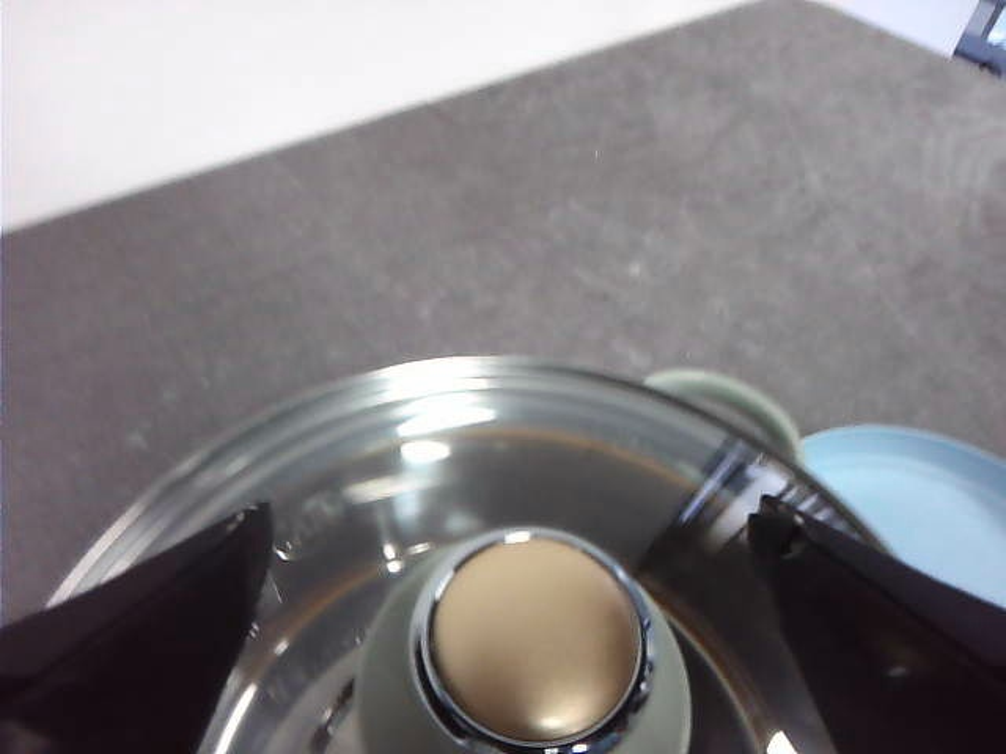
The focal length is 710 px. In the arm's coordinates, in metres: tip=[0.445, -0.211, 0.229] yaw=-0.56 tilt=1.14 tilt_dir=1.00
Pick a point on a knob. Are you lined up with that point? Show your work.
Knob: at (535, 636)
Going straight down, the gripper lands at: (511, 577)
Offset right in the picture ~ 0.005 m
Offset up in the picture ~ -0.012 m
Picture right, in the arm's axes = (cos(yaw), sin(yaw)) = (cos(-0.56), sin(-0.56)) = (0.847, -0.531)
Picture up, in the arm's axes = (-sin(yaw), cos(yaw)) = (0.531, 0.847)
Move = offset right * picture right + offset up * picture up = 0.005 * (0.847, -0.531) + (-0.012) * (0.531, 0.847) = (-0.002, -0.013) m
Target = tip + move = (0.445, -0.211) + (-0.002, -0.013) = (0.443, -0.224) m
Distance to move = sqrt((-0.002)**2 + (-0.013)**2) = 0.013 m
Lined up (within 0.02 m)? 0.013 < 0.02, so yes
